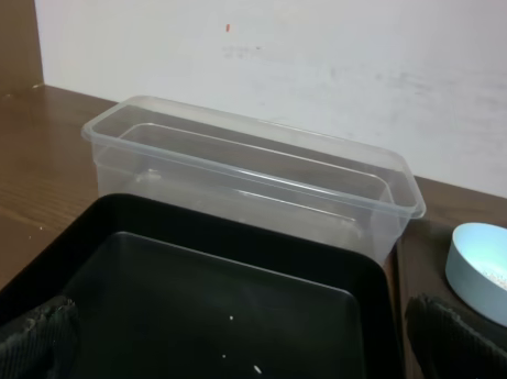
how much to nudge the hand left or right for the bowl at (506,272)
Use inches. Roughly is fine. right: 11
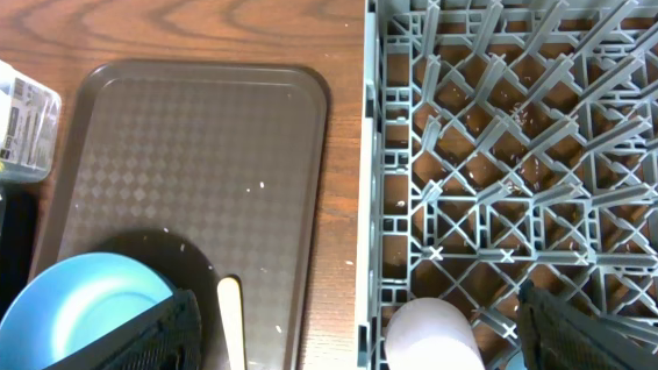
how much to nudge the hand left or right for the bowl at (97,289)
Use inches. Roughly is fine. left: 11
